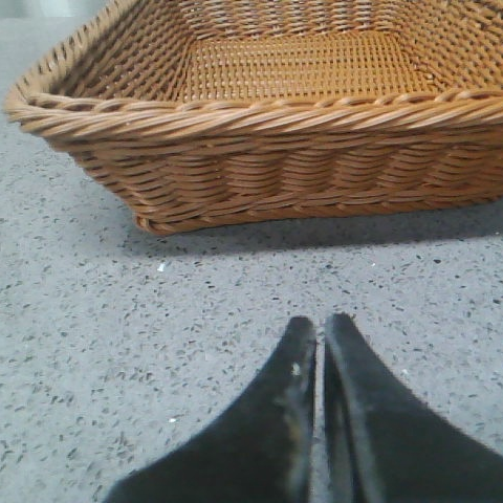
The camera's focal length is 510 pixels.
The brown wicker basket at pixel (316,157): how far in front of the fingers, along the direction the hand points?
A. 10.1 centimetres
B. 5.6 centimetres
C. 18.3 centimetres
=> A
What's the tool-frame vertical offset between the gripper's line and the brown wicker basket?
A. 2.8 centimetres up
B. 2.8 centimetres down
=> A
What's the left-right separation from the fingertips to the brown wicker basket? Use cm.
=> 0.2 centimetres right
